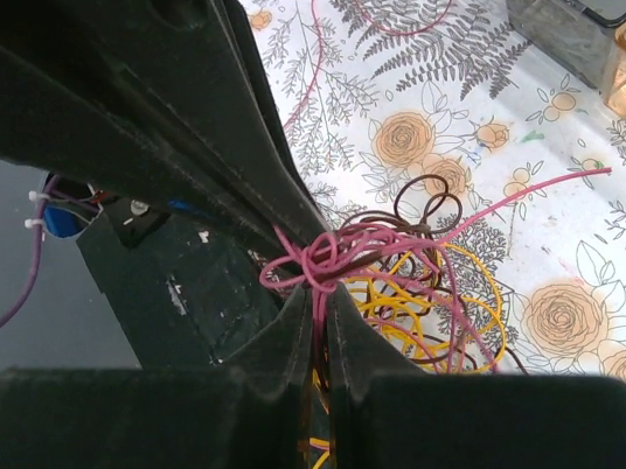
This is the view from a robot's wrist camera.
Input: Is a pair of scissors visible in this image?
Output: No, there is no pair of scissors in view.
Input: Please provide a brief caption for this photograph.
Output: Tangled wires at a gripper's fingertips
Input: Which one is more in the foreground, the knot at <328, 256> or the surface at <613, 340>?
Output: knot at <328, 256>
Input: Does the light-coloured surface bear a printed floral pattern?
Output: Yes, it does.
